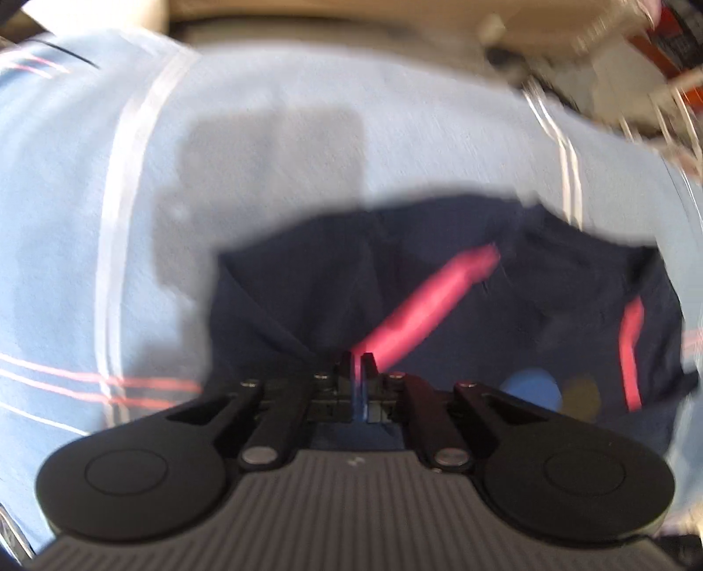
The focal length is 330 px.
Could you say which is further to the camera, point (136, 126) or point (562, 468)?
point (136, 126)

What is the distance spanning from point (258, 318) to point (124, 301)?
0.290 feet

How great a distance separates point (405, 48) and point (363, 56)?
0.786 m

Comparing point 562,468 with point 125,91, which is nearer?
point 562,468

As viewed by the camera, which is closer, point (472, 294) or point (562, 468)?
point (562, 468)

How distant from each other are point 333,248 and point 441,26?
2.810 ft

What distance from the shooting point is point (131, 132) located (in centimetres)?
16.5

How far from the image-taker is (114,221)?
162mm

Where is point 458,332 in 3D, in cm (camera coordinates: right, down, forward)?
(6.7, 2.9, 20.3)

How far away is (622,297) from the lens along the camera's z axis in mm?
220

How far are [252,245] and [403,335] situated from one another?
0.336ft

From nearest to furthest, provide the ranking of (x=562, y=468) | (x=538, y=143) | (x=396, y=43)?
1. (x=562, y=468)
2. (x=538, y=143)
3. (x=396, y=43)

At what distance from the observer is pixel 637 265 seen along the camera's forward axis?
22.2 cm

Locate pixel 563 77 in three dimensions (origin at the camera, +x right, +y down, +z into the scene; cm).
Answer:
(86.9, -87.8, 94.8)

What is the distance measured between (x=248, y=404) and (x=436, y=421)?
0.050 metres

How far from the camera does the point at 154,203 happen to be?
16.7 centimetres

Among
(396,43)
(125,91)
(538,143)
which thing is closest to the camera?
(125,91)

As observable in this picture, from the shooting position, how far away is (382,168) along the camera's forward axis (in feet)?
0.630

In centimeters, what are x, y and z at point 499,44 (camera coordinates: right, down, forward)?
(41.9, -70.8, 68.9)

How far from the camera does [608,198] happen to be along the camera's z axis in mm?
231

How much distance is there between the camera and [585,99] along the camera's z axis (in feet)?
3.167

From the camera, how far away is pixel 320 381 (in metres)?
0.105

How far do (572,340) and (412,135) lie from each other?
0.194 meters
